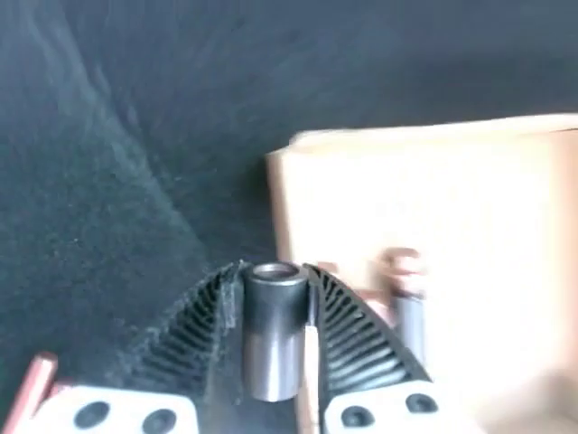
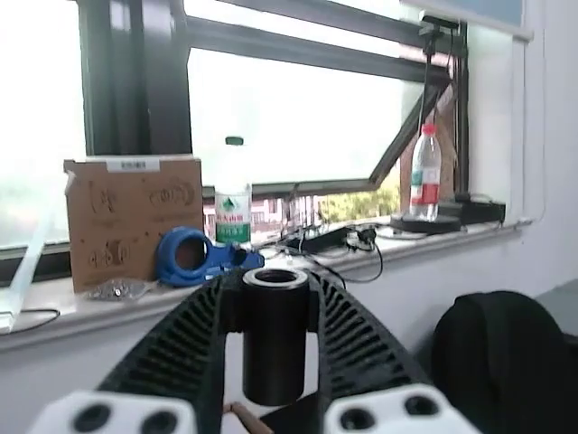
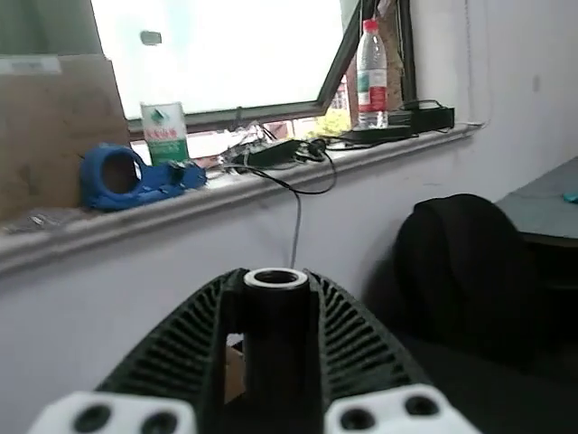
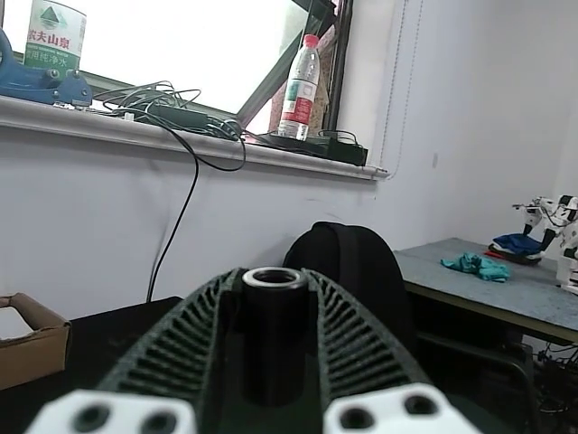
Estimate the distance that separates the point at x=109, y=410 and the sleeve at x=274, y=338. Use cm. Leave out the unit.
5.3
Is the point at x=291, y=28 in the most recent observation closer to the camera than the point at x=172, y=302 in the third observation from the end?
nope
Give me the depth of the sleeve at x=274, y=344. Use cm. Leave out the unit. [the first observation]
11.9
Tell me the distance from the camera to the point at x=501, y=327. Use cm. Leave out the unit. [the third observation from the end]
85.1
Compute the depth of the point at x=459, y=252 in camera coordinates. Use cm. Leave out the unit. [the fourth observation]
164.0
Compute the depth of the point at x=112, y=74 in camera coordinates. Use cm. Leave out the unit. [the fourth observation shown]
83.7
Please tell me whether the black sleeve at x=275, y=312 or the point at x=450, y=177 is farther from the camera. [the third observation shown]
point at x=450, y=177
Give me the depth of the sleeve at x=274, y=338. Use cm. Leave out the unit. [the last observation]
12.0
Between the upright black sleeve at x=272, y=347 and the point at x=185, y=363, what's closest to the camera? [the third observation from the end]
point at x=185, y=363
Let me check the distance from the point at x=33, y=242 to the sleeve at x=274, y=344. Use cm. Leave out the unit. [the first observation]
12.1
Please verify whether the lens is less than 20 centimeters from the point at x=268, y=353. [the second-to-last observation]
yep
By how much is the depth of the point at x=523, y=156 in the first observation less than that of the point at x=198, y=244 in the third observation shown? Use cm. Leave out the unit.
42.0
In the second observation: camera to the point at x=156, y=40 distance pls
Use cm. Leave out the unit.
67.1
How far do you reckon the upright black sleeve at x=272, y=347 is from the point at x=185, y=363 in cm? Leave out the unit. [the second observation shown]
4.0
